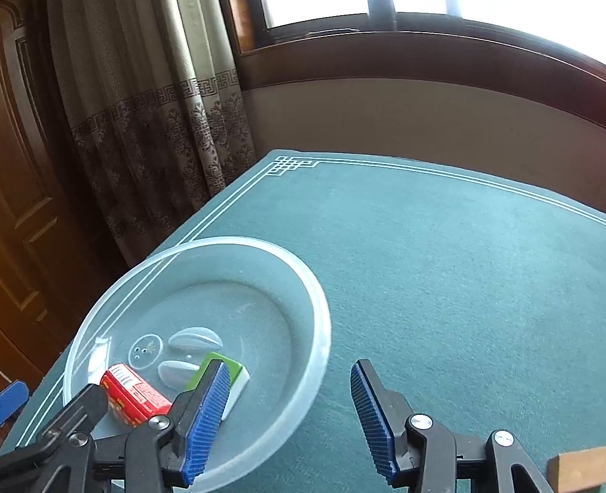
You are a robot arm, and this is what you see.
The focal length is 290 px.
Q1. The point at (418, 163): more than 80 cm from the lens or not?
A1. no

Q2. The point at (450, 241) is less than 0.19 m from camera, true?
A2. no

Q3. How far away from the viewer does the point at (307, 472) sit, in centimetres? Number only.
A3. 13.1

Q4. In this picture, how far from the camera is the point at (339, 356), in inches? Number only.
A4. 7.6

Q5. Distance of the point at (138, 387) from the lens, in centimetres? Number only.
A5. 15.9

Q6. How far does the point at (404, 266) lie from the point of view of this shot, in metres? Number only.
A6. 0.252

